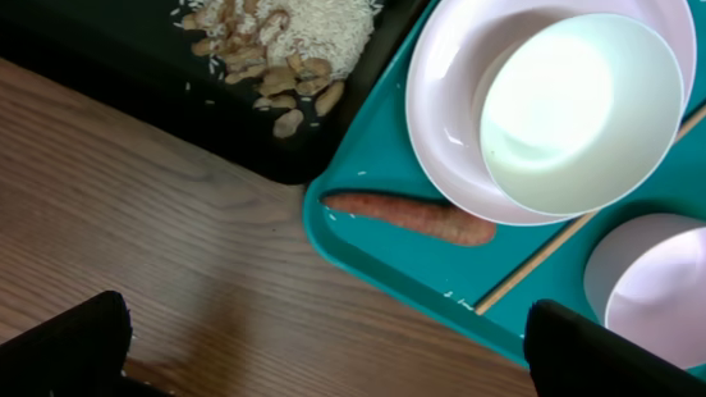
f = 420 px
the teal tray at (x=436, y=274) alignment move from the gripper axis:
8.6 centimetres right and 15.0 centimetres down
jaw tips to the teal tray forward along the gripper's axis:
18.9 centimetres
